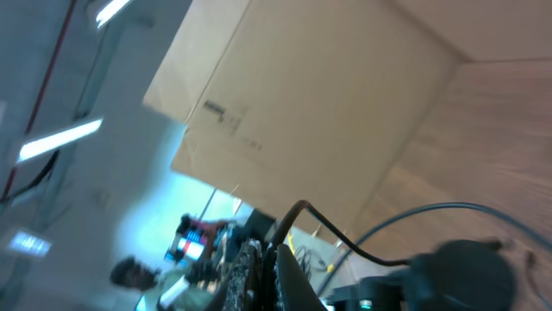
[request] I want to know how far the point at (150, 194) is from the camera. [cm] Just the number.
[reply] 368.9
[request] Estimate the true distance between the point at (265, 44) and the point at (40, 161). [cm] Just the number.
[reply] 361.5
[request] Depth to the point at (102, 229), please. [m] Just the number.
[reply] 3.751
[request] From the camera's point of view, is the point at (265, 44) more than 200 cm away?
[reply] No.
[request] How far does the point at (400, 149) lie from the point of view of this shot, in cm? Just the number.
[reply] 94.9
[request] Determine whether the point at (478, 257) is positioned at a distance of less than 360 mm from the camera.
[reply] Yes.
